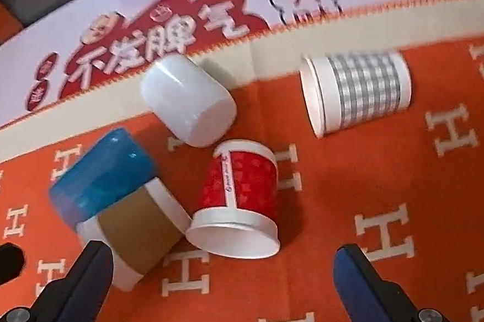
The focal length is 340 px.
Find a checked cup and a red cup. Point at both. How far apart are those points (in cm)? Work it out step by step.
Checked cup: at (359, 92), depth ≈ 25.3 cm
Red cup: at (240, 192), depth ≈ 24.3 cm
Gap in the image plane ≈ 12.4 cm
Depth gap = 25.3 − 24.3 = 1.0 cm
Distance = √(gap in the image plane² + depth gap²) = √(12.4² + 1.0²) = 12.4 cm
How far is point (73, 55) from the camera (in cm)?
52.8
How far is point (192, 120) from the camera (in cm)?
30.5
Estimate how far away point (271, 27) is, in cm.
39.4
